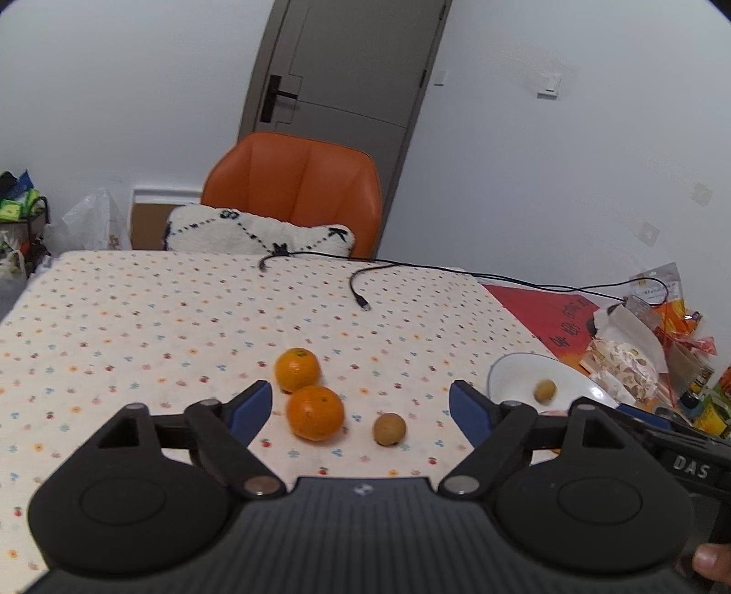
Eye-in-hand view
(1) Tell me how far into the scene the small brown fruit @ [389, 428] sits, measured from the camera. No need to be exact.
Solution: 25 cm
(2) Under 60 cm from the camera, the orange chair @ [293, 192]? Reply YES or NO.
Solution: NO
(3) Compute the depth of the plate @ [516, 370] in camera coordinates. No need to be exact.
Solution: 34 cm
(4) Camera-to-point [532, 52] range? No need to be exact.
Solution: 92 cm
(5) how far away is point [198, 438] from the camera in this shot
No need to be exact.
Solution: 8 cm
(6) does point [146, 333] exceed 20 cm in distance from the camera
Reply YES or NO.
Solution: YES
